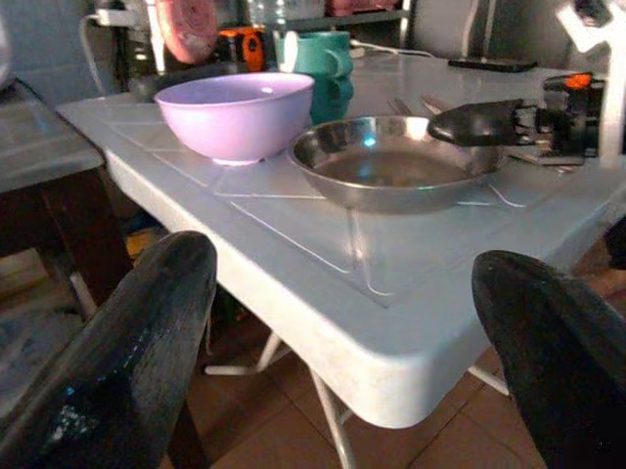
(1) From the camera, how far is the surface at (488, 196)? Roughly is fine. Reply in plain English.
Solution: The camera is separated from the surface at (488, 196) by 0.28m.
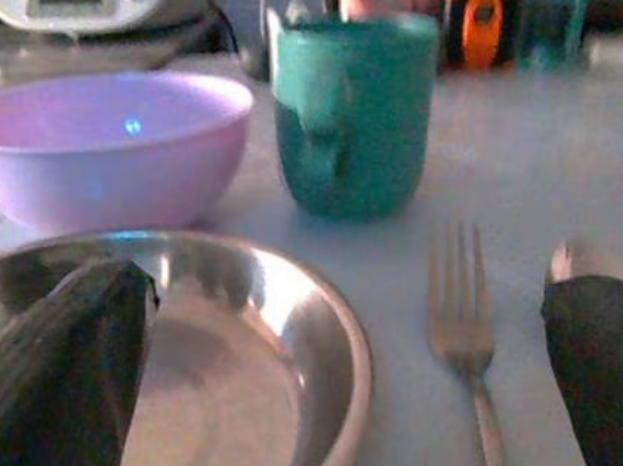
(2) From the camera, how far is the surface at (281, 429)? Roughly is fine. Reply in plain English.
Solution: The camera is separated from the surface at (281, 429) by 0.17m.
